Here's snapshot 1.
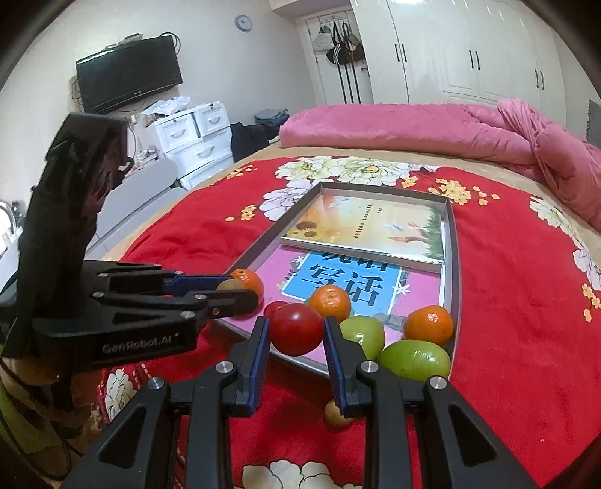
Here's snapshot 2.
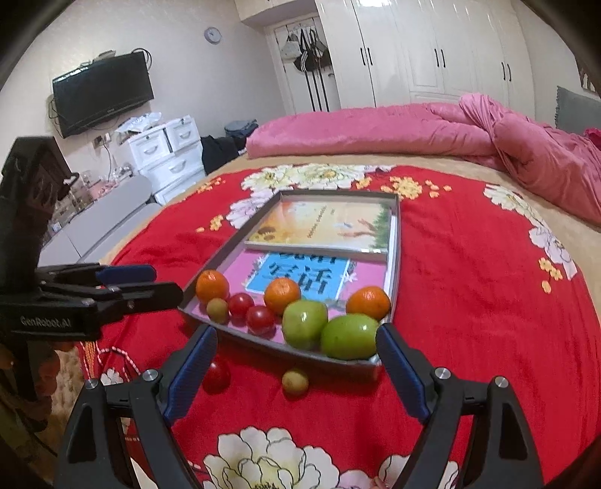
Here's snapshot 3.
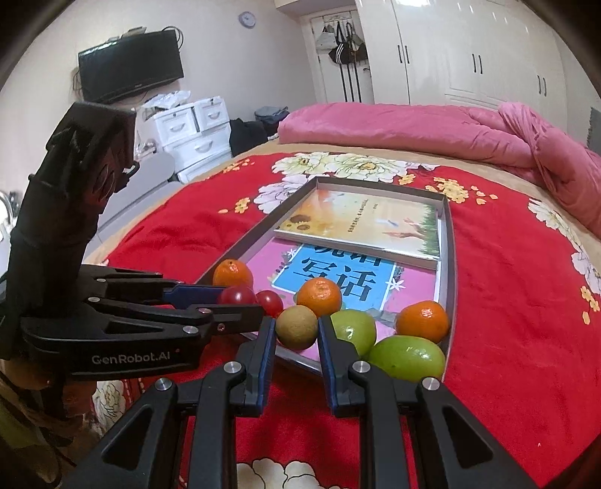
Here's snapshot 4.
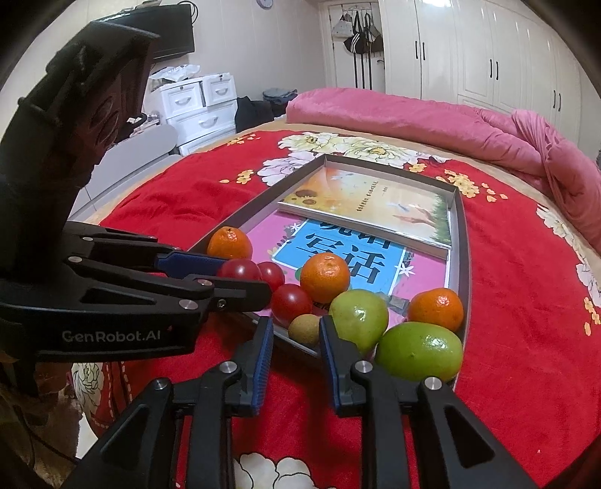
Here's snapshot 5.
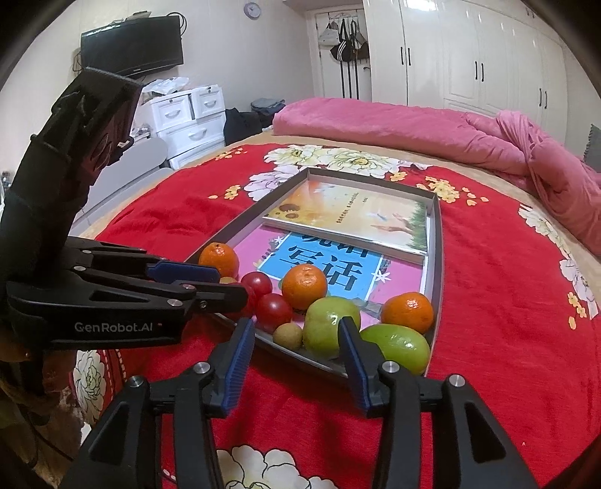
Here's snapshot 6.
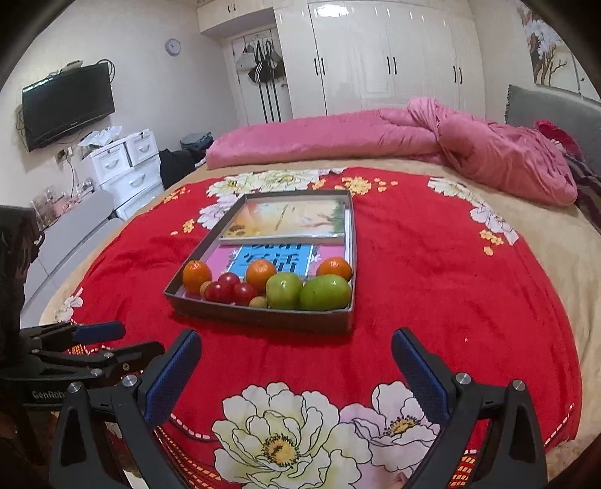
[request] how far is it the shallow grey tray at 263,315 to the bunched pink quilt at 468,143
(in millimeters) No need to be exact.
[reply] 657 mm.
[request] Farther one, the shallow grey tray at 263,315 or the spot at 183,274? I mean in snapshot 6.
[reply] The spot at 183,274.
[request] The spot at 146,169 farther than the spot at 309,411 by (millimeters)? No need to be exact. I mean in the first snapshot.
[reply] 831 mm.
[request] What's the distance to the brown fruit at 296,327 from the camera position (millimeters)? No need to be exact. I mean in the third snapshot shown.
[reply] 107 mm.
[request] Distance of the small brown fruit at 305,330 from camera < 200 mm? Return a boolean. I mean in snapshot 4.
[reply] True
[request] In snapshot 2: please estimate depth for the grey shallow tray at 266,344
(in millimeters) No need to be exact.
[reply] 179 mm.
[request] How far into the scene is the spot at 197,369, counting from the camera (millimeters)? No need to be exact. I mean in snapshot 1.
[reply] 189 mm.
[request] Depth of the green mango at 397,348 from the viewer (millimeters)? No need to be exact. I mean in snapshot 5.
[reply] 114 mm.
